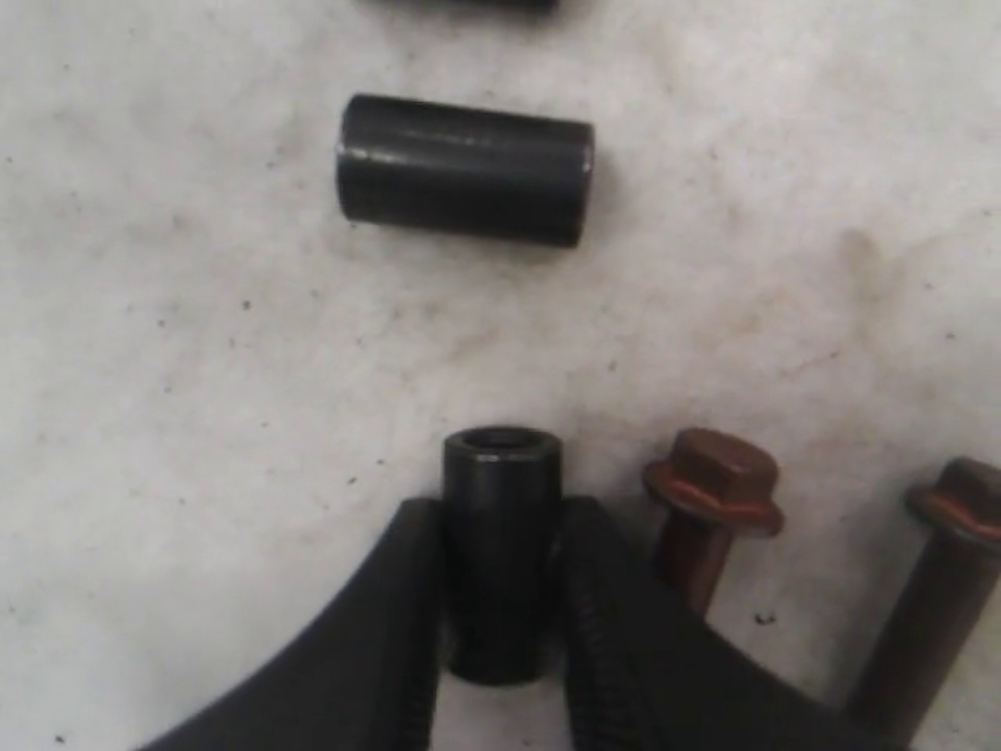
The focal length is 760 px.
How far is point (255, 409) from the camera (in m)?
0.12
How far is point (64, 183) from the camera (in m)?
0.12
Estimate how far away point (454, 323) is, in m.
0.12
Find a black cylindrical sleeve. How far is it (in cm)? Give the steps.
Position in the image: (501, 487)
Endpoints: (491, 684), (505, 427)
Apparent size = sqrt((505 - 491)^2 + (684 - 427)^2) = 257 px
Physical size: about 3.6 cm
Depth = focal length * physical size / apparent size = 760 * 3.6 / 257 = 10.6 cm
